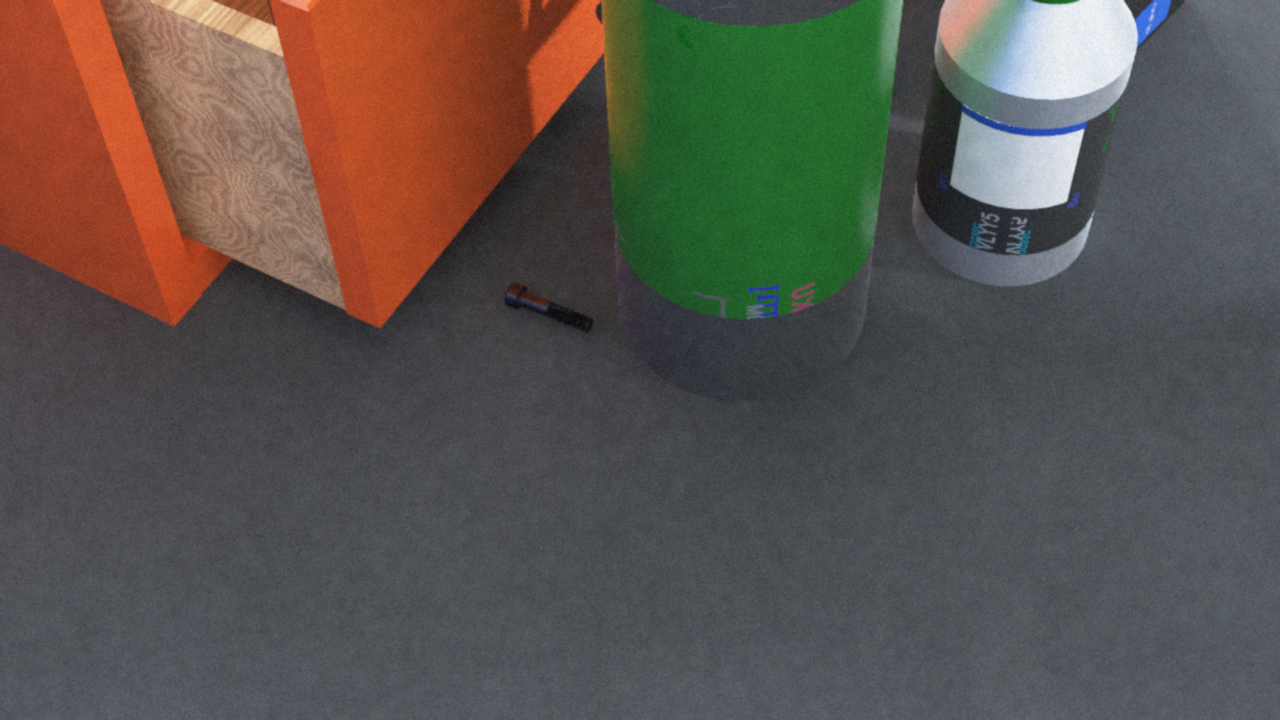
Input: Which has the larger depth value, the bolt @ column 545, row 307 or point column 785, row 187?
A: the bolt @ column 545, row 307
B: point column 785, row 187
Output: A
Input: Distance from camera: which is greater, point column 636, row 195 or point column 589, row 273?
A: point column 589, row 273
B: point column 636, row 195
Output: A
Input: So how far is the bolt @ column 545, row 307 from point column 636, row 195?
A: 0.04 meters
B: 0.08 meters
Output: B
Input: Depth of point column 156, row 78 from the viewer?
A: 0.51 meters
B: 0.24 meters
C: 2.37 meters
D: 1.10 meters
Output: A
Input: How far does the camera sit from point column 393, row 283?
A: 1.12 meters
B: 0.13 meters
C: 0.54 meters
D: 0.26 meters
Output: C
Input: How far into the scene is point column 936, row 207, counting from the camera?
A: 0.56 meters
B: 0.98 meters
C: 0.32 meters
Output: A
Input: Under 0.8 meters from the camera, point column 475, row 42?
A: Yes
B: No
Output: A
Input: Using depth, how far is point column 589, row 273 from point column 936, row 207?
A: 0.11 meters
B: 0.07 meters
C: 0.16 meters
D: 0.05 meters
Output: A
